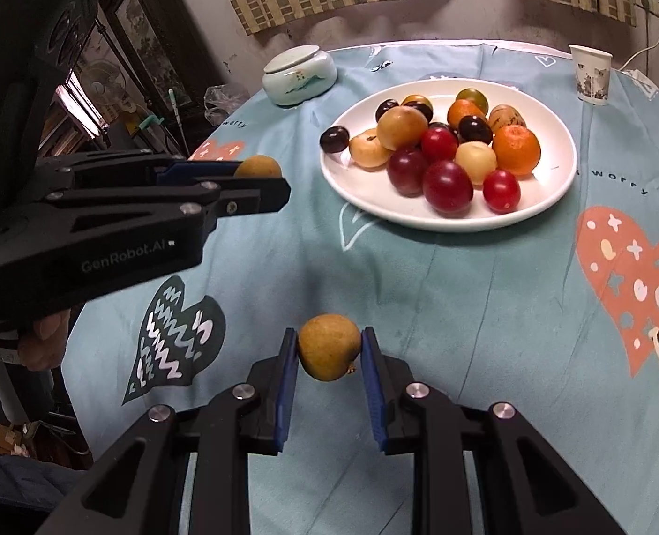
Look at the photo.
Comparing the spot at pixel (332, 310) with the spot at pixel (435, 74), the object at greater depth is the spot at pixel (435, 74).
The nearer to the camera, of the spot at pixel (249, 365) and the spot at pixel (264, 166), is the spot at pixel (264, 166).
Of the two, the spot at pixel (291, 475) and the spot at pixel (393, 79), the one nearest the camera is the spot at pixel (291, 475).
The straight-line distance between the spot at pixel (274, 117) and the spot at pixel (435, 74) is 27.7 cm.
